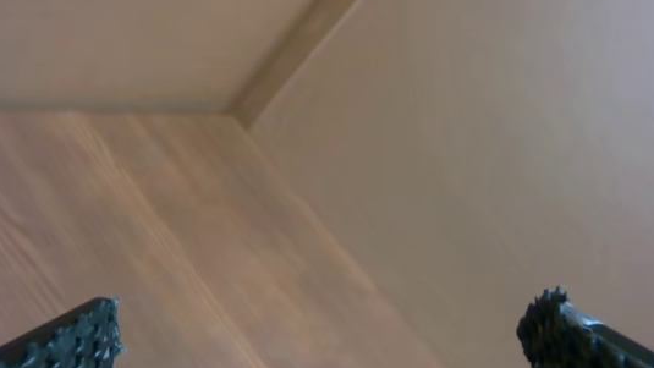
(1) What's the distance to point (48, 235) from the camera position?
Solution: It's roughly 42.0cm from the lens.
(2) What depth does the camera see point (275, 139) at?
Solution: I'd estimate 88.8cm.
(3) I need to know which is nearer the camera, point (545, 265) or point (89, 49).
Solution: The nearer one is point (89, 49).
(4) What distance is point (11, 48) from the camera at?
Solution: Looks like 44.7cm.
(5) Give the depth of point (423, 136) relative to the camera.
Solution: About 75.7cm from the camera.
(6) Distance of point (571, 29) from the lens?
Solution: I'd estimate 64.6cm.
